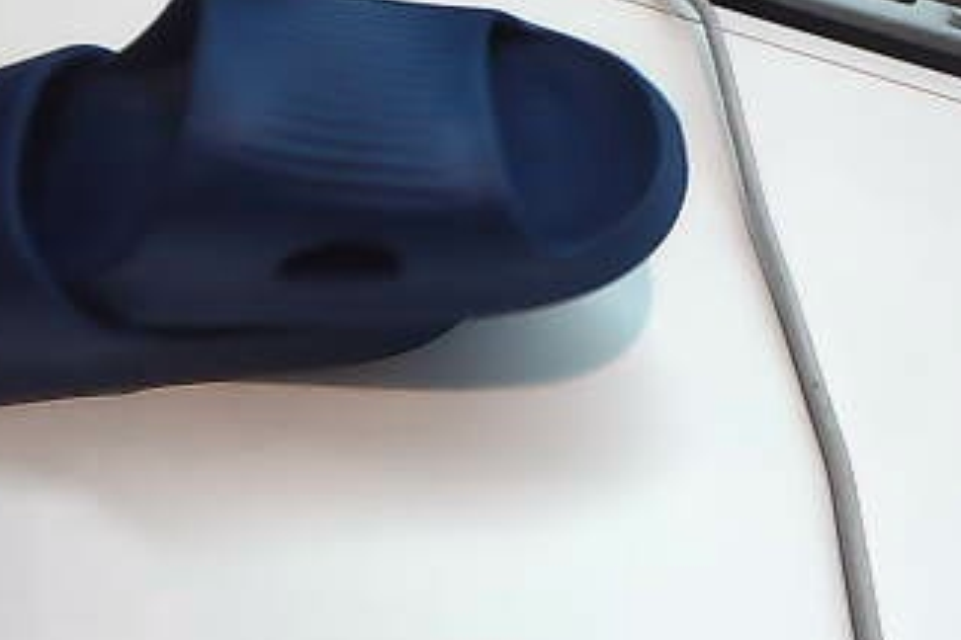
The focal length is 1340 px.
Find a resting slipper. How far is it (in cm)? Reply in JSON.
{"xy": [304, 179], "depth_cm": 38.1}
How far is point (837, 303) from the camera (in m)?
0.475
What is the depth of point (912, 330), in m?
0.465
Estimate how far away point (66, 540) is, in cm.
40.5
